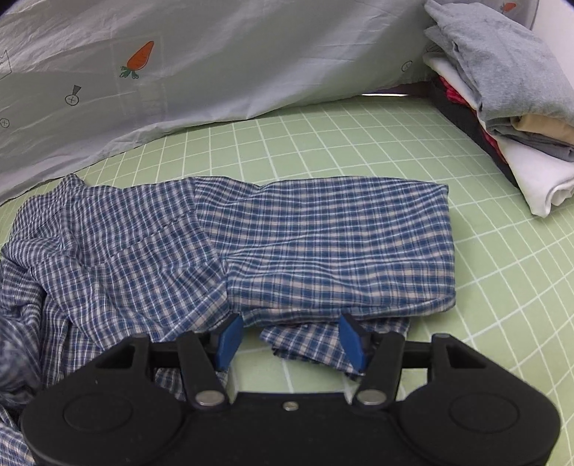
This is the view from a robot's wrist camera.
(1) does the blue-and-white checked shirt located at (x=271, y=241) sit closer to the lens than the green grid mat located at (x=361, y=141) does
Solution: yes
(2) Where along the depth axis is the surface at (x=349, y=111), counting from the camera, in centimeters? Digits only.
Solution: 43.2
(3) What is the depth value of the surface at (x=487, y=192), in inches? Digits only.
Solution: 11.7
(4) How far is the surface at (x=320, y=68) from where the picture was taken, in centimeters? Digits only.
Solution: 37.7
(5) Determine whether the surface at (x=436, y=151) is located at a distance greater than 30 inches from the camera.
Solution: no
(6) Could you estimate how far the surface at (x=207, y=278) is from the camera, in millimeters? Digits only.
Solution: 215
